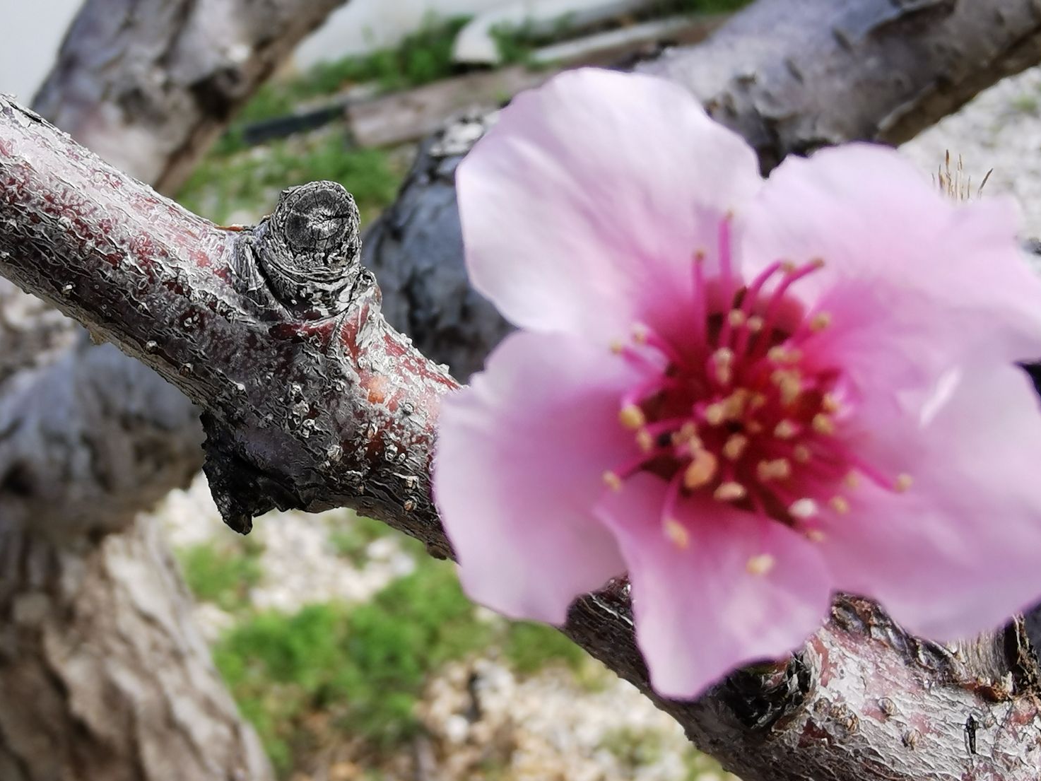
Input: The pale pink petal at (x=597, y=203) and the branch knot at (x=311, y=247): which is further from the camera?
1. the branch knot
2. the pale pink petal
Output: 1. the branch knot
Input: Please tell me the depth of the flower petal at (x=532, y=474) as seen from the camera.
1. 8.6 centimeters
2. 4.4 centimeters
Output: 1. 8.6 centimeters
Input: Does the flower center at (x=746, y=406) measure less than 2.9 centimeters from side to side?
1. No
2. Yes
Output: 2. Yes
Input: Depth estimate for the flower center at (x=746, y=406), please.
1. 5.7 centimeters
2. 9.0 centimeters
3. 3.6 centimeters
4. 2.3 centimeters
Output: 2. 9.0 centimeters
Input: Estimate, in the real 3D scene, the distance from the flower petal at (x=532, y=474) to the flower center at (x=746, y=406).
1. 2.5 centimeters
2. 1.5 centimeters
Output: 2. 1.5 centimeters
